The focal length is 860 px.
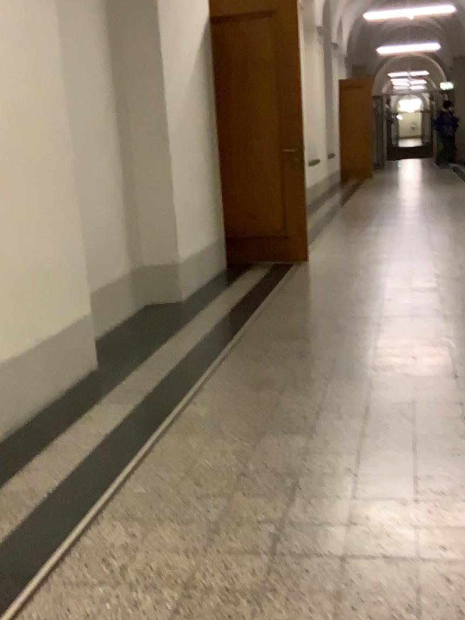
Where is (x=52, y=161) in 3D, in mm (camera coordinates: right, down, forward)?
(-852, -696, 4108)

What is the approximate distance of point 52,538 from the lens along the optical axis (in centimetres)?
260

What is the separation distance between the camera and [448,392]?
12.4 ft

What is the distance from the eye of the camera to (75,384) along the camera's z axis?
4.30 meters

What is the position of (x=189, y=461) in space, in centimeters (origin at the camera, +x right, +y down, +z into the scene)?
(-16, 57, 320)

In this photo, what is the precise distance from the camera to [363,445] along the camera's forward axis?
127 inches

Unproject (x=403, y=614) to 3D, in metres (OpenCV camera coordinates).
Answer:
(0.42, 0.74, 2.05)

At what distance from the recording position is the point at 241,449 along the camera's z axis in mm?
3290

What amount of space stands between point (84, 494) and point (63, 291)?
1.50m

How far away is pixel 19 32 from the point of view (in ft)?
12.4

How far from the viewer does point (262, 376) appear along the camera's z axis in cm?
421

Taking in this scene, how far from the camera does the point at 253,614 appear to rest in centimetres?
209

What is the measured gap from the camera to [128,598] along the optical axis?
221 cm
